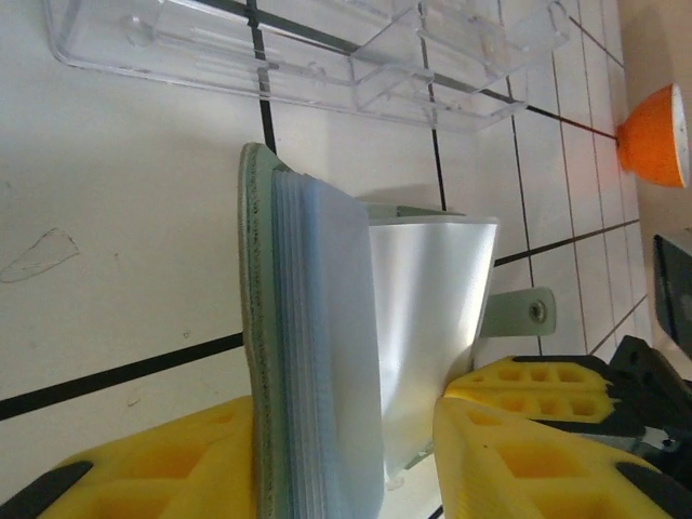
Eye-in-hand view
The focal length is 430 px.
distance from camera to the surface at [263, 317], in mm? about 90 mm
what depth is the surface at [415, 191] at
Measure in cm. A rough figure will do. about 19 cm
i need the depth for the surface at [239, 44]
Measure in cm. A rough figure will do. about 13 cm
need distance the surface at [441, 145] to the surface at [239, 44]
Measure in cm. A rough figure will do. about 11 cm
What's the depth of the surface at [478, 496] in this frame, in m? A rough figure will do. about 0.06 m
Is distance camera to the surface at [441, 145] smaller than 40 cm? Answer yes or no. yes
